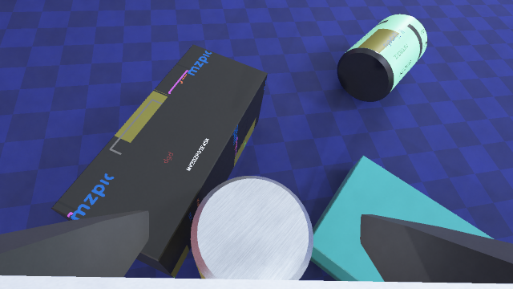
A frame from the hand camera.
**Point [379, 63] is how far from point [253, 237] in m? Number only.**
0.260

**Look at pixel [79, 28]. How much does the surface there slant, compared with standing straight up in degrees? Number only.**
90

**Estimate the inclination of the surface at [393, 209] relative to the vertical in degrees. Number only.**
90

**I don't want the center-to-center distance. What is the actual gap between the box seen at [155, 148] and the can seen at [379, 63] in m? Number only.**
0.124

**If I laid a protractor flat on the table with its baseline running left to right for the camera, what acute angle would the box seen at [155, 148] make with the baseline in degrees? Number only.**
67

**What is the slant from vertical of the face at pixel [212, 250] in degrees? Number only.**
90

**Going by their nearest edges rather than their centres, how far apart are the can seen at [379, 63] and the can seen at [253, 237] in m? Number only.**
0.214

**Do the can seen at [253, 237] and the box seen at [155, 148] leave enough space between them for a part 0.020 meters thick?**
nope

